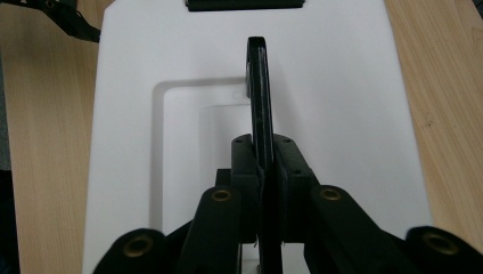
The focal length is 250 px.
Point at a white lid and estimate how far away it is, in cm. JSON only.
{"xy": [342, 86], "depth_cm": 15.8}
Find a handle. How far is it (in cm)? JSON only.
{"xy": [261, 97], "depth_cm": 9.3}
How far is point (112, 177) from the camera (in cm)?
14.5
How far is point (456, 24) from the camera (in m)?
0.323
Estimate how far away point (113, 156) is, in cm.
14.8
